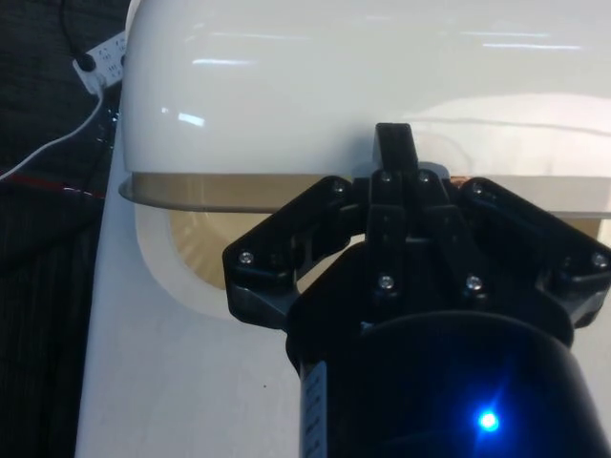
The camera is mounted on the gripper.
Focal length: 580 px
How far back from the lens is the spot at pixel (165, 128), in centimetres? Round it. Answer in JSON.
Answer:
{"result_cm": 28}
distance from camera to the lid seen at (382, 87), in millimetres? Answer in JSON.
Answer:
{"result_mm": 272}
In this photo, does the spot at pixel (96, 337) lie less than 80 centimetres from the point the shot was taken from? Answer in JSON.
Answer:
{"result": true}
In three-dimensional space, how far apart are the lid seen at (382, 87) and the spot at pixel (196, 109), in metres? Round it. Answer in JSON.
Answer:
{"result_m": 0.09}
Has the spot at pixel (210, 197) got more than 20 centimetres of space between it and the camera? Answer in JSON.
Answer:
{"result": true}
